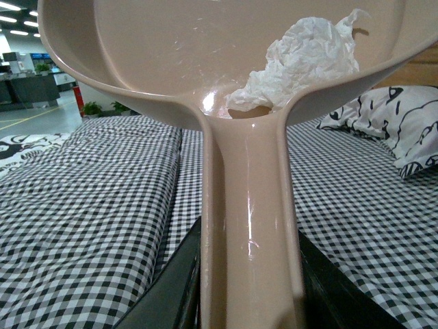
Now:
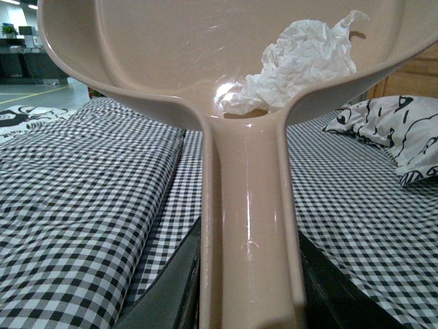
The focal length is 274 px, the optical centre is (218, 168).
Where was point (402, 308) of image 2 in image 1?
[420, 309]
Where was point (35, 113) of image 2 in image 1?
[28, 142]
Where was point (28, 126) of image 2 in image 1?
[22, 156]
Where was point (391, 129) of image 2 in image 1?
[385, 121]
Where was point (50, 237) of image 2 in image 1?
[57, 278]
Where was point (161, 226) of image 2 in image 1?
[167, 248]
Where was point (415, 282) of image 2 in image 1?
[428, 279]
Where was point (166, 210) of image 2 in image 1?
[171, 230]
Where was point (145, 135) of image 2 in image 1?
[141, 154]
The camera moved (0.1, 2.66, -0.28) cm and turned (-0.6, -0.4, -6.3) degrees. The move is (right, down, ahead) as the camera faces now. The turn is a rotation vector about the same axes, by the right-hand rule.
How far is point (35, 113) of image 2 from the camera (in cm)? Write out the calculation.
In image 1: (28, 142)
Lens distortion: small
With the camera's turn undone = (28, 142) rotated by (0.6, 0.4, 6.3) degrees = (35, 119)
Shift in y = 119 - 113 = 6 px, too small to triangulate
Estimated depth: about 141.3 cm
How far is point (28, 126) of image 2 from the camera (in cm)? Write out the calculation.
In image 1: (22, 156)
Lens distortion: small
With the camera's turn undone = (22, 156) rotated by (0.6, 0.4, 6.3) degrees = (27, 132)
Shift in y = 132 - 126 = 6 px, too small to triangulate
Estimated depth: about 117.9 cm
